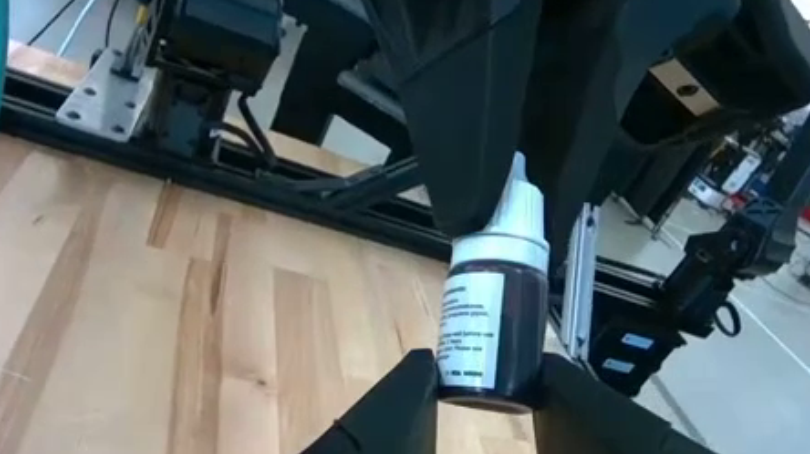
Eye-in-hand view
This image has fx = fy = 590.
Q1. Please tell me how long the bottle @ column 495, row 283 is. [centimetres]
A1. 4.1cm.

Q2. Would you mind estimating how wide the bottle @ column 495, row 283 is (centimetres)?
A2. 1.7cm.

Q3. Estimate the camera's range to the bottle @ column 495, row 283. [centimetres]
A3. 9.9cm.

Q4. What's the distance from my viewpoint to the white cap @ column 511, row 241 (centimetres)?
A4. 10.1cm.

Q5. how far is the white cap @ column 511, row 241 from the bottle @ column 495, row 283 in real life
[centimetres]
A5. 0.8cm.

